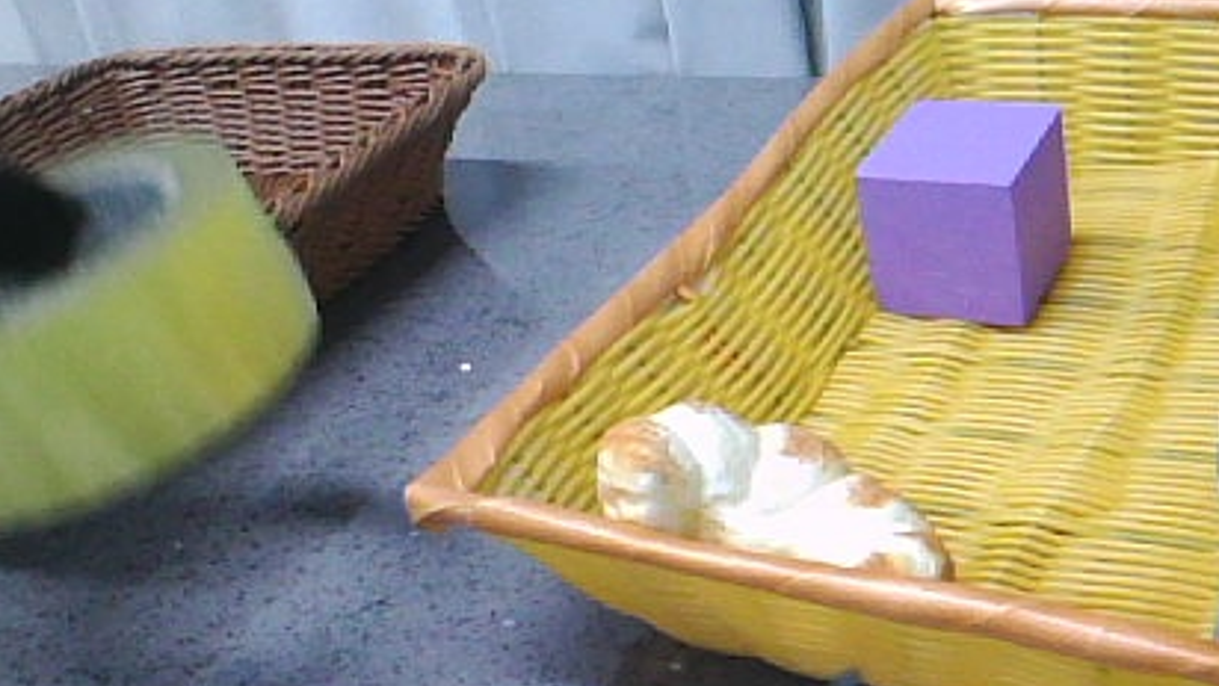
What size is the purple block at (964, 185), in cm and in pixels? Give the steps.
Real size ≈ 8.2 cm
Edges: (964, 102), (964, 317)
Size in the image = 317 − 102 = 215 px
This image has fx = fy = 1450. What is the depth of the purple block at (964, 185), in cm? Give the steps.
Distance = focal length × real size / size in the image = 1450 × 8.2 / 215 = 55.3 cm
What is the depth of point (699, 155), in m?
0.737
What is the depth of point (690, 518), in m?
0.366
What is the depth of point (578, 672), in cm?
41.3
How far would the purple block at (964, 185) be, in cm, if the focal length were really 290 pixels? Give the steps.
Distance = focal length × real size / size in the image = 290 × 8.2 / 215 = 11.1 cm
